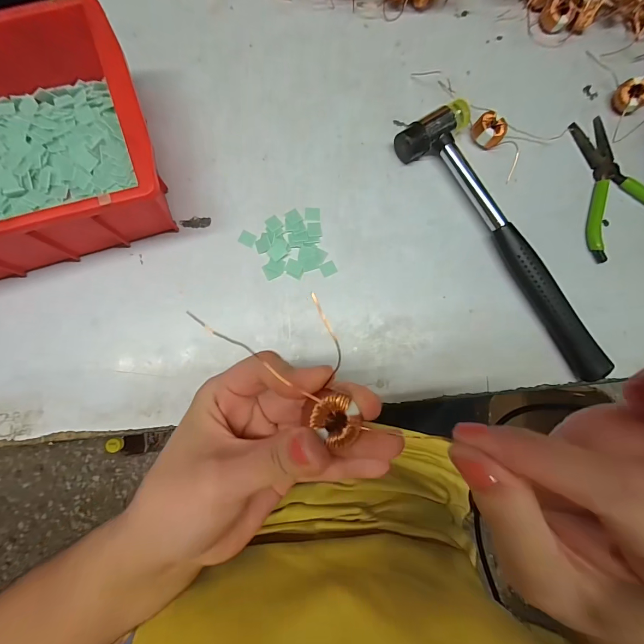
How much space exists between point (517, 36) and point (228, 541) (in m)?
0.438

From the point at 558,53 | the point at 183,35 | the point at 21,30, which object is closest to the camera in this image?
the point at 21,30

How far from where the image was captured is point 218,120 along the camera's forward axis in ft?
0.843

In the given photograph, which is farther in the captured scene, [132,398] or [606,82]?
[606,82]

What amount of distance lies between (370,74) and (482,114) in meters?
0.097

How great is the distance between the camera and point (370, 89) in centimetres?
27.3

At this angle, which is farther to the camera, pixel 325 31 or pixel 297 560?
pixel 325 31

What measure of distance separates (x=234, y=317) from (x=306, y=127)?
163 mm

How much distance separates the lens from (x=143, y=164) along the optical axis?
0.189 meters

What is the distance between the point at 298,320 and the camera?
0.248 m

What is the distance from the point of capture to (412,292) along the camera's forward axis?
258 mm

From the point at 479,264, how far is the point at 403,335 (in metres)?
0.082

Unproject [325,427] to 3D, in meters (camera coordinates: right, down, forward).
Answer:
(0.001, 0.042, 0.132)

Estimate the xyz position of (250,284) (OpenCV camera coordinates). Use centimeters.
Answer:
(-5.4, -2.9, 24.8)

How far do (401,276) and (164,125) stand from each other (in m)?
0.215

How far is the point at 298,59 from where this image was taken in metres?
0.271

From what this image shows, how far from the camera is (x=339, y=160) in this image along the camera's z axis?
26.4cm

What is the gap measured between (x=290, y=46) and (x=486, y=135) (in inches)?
6.96

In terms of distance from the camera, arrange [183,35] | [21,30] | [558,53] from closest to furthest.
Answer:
1. [21,30]
2. [183,35]
3. [558,53]

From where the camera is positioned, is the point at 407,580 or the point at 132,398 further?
the point at 132,398

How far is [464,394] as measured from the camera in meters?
0.251

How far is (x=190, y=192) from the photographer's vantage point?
251 mm

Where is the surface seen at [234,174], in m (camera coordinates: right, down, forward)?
(-0.068, -0.114, 0.254)
